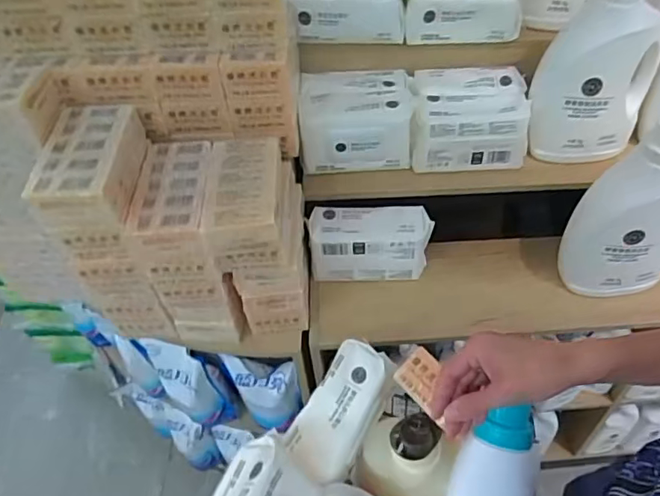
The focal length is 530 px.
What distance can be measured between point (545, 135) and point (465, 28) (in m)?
0.222

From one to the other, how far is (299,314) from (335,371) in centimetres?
13.0

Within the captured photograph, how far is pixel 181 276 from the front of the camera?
2.340ft

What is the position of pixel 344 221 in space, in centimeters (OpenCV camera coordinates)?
(2.7, -4.3, 85.9)

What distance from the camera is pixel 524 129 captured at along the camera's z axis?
0.831 m

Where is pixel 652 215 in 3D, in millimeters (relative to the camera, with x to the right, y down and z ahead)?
(464, -48, 711)

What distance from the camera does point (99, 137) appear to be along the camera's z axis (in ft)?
2.307

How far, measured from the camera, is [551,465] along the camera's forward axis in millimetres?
1309

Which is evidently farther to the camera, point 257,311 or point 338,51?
point 338,51

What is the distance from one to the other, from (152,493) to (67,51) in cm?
108.5

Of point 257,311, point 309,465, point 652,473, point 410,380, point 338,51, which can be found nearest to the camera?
point 652,473

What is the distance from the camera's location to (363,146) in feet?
2.812

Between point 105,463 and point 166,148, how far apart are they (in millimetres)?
1012

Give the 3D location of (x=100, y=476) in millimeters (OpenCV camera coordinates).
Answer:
(-554, 564, 1406)

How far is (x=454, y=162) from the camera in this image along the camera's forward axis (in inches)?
34.27

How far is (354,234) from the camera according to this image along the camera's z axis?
2.750ft

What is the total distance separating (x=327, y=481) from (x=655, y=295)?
2.025ft

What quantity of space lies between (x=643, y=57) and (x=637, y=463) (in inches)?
24.52

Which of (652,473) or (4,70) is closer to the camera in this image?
(652,473)

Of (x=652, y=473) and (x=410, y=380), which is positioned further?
(x=410, y=380)

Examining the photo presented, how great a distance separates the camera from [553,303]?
2.793ft

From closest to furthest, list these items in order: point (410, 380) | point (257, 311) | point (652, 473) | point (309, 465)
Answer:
point (652, 473), point (410, 380), point (309, 465), point (257, 311)

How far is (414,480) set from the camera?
2.261 ft
